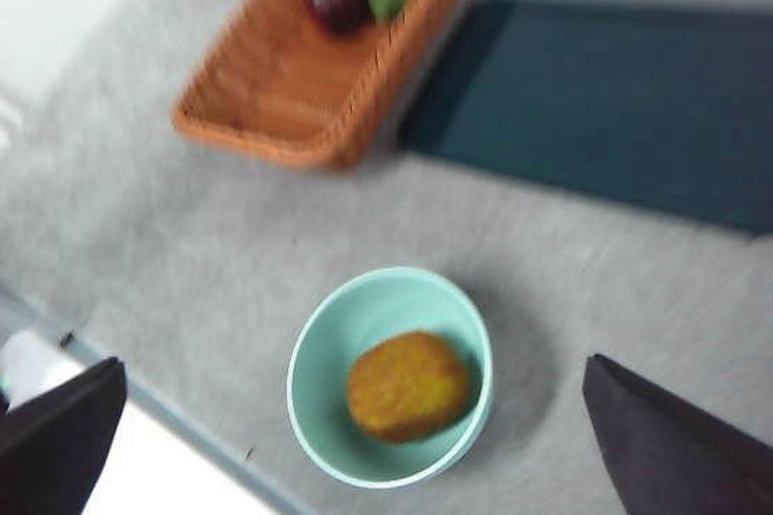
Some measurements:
Along the approach vector, what's the offset from the TCP to the bowl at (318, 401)? [centimeters] Roughly is fine. Answer: 20
Is the golden oval fruit beyond where the jaws end up after a 35 cm advance along their pointing direction? True or false? Answer: false
left/right + up/down from the gripper's centerline to the bowl
[centimeters] Roughly is fine. Answer: left 2; down 16
From the jaws, how far left or right is the golden oval fruit? [centimeters] Roughly is fine. Answer: right 3
vertical gripper-frame offset to the golden oval fruit? [centimeters] Roughly is fine. Answer: down 13
